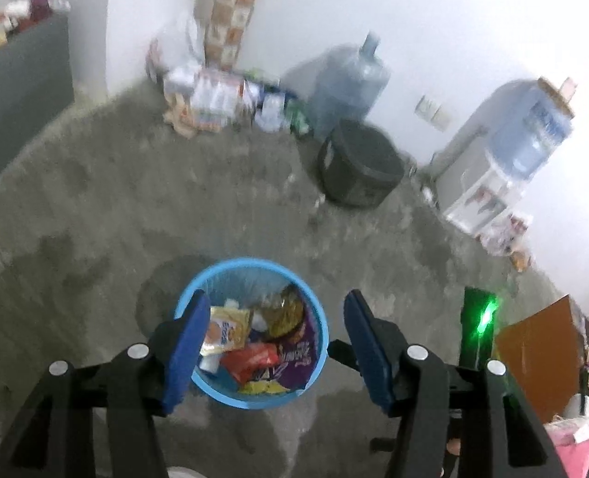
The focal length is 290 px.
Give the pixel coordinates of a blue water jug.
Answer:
(350, 86)

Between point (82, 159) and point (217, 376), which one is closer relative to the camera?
point (217, 376)

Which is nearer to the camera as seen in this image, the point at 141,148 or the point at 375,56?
the point at 141,148

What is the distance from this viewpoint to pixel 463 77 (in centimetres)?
90.8

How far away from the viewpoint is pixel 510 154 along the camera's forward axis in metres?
0.866

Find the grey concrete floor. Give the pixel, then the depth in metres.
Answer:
(88,213), 0.603 metres

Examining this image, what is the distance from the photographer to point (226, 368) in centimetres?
49.6

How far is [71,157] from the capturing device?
65.3 centimetres

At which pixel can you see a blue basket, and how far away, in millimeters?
(319, 324), 473 millimeters

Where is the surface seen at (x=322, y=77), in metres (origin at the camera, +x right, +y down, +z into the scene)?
(0.120, -0.632, 0.989)

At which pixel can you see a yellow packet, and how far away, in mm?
(225, 330), 466 mm

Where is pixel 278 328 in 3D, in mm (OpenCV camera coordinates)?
(-29, 171, 521)

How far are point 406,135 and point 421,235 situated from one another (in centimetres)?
50.4

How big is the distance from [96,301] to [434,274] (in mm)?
1077

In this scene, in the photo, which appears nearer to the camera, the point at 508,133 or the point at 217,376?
the point at 217,376

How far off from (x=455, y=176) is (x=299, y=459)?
1.265 metres

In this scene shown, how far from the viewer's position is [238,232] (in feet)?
2.485

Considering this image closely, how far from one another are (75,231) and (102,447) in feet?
1.713

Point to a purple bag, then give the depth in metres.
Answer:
[296,356], 0.473 metres

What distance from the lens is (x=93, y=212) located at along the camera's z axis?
0.610m

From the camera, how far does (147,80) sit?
96.0 centimetres

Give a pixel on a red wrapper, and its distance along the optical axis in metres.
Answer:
(250,361), 0.483 metres

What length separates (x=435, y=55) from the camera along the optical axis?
0.881m
